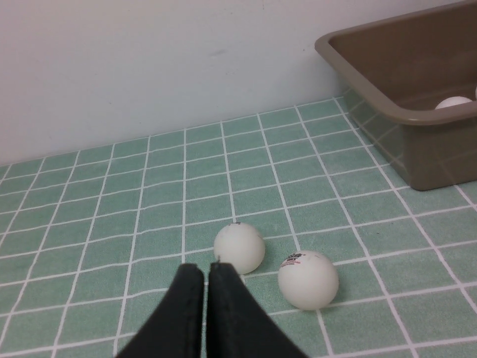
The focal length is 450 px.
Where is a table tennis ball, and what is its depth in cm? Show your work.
Position in the image: (307, 272)
Edges: (278, 280), (338, 280)
Apparent size = 338 - 278 = 60 px
Actual size ≈ 3.8 cm
Depth = focal length × actual size / apparent size = 450 × 3.8 / 60 = 28.5 cm
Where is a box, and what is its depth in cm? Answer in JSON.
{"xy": [409, 58], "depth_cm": 48.8}
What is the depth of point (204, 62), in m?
0.515
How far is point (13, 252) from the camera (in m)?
0.412
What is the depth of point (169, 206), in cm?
43.0
